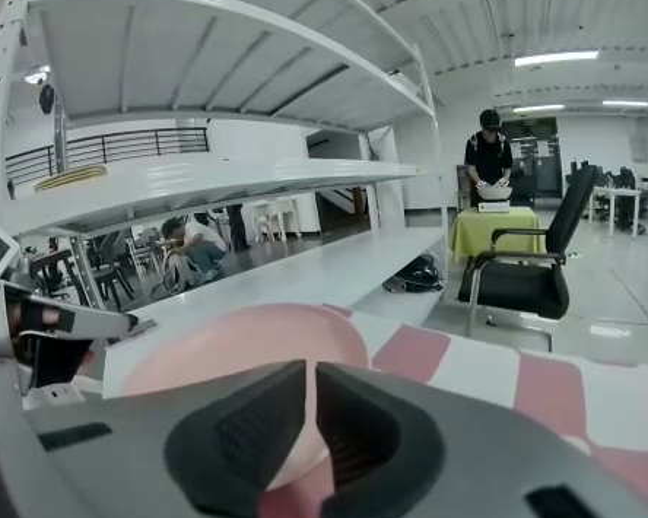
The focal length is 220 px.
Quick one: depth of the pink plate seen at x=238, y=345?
26.1 cm
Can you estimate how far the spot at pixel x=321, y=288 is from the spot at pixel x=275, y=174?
42.3 cm
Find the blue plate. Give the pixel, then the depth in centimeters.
blue plate not found
